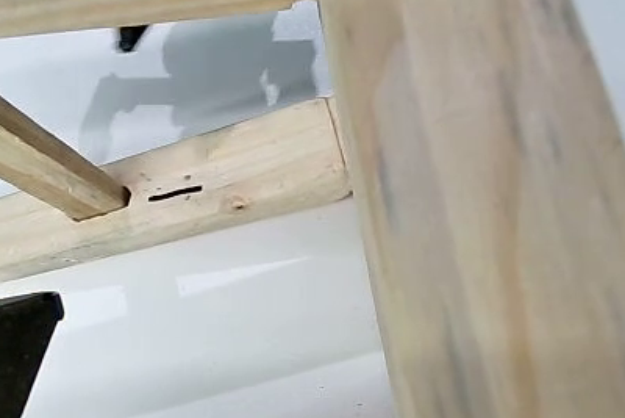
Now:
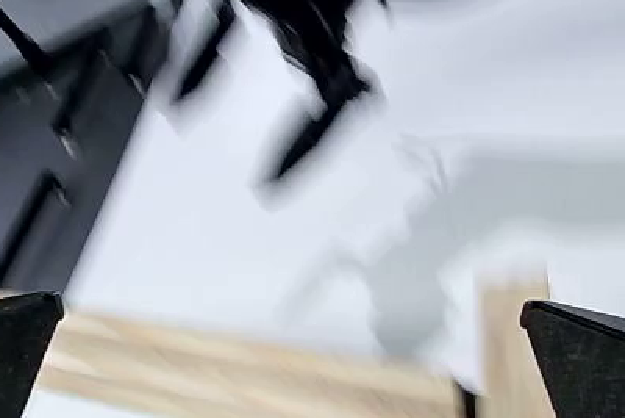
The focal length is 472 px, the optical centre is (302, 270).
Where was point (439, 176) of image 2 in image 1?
out of view
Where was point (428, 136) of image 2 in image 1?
out of view
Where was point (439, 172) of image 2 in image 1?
out of view
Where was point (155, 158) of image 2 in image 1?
out of view
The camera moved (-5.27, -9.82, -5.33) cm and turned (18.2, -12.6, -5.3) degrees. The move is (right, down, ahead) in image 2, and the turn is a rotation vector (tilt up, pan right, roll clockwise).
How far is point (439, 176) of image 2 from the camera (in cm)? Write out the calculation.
In image 1: out of view, so can't triangulate
Estimated depth ≈ 38.0 cm
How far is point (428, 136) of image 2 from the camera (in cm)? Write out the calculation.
In image 1: out of view, so can't triangulate
Estimated depth ≈ 40.4 cm
